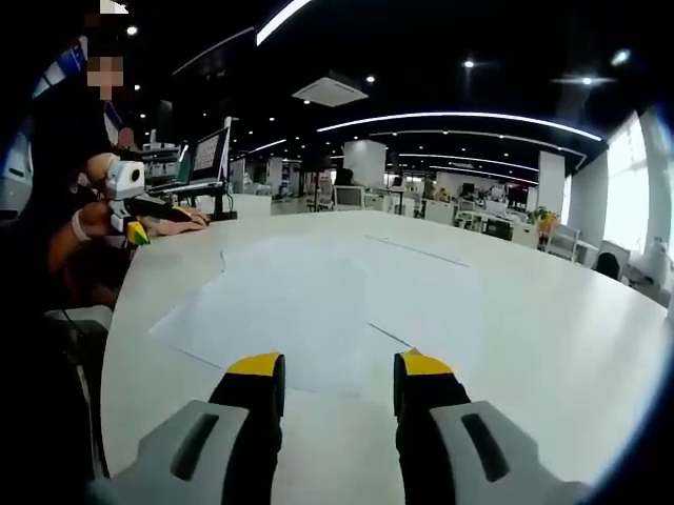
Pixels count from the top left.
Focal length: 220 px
Is it the spot at pixel [506, 182] or the spot at pixel [171, 381] that's closer to the camera? Tell me briefly.
Answer: The spot at pixel [171, 381] is nearer the lens.
Depth of the spot at pixel [442, 355] from the viewer? Tell me briefly.
Answer: The spot at pixel [442, 355] sits about 6.7 inches away.
Camera-to-spot at pixel [504, 363] range? Tell me briefly.
Answer: 5.6 inches, roughly.
Which is closest to the camera between the spot at pixel [295, 242] and the spot at pixel [380, 153]? Tell me briefly.
Answer: Going with the spot at pixel [295, 242].
Depth of the spot at pixel [387, 371] from the viewer? Tell me briefly.
Answer: I'd estimate 6.0 inches.
I'm wondering how far the spot at pixel [506, 182] is from the spot at pixel [442, 355]. Tell me briefly.
Answer: Approximately 250.2 inches.
